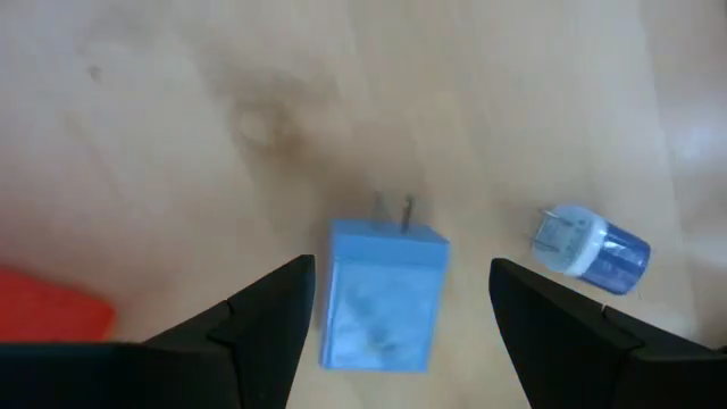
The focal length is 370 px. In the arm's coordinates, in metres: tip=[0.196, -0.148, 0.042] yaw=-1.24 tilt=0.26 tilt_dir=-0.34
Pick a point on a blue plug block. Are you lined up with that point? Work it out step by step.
Blue plug block: at (382, 297)
Where the gripper would land: (384, 252)
Gap right in the picture ≈ 0.000 m
Gap up in the picture ≈ -0.017 m
Picture right, in the arm's axes = (cos(yaw), sin(yaw)) = (cos(-1.24), sin(-1.24)) = (0.325, -0.946)
Picture up, in the arm's axes = (-sin(yaw), cos(yaw)) = (0.946, 0.325)
Move = gap right * picture right + gap up * picture up = 0.000 * (0.325, -0.946) + (-0.017) * (0.946, 0.325) = (-0.016, -0.006) m
Target = tip + move = (0.196, -0.148) + (-0.016, -0.006) = (0.180, -0.154) m
Length of the move = sqrt((-0.016)^2 + (-0.006)^2) = 0.017 m
Lined up (within 0.02 m)? 0.017 < 0.02, so yes
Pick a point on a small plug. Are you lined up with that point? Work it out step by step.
Small plug: at (591, 245)
Where the gripper would land: (384, 252)
Gap right in the picture ≈ 0.088 m
Gap up in the picture ≈ -0.003 m
Picture right, in the arm's axes = (cos(yaw), sin(yaw)) = (cos(-1.24), sin(-1.24)) = (0.325, -0.946)
Picture up, in the arm's axes = (-sin(yaw), cos(yaw)) = (0.946, 0.325)
Move = gap right * picture right + gap up * picture up = 0.088 * (0.325, -0.946) + (-0.003) * (0.946, 0.325) = (0.026, -0.084) m
Target = tip + move = (0.196, -0.148) + (0.026, -0.084) = (0.222, -0.232) m
Length of the move = sqrt(0.026^2 + (-0.084)^2) = 0.088 m
Lined up (within 0.02 m)? 0.088 >= 0.02, so no
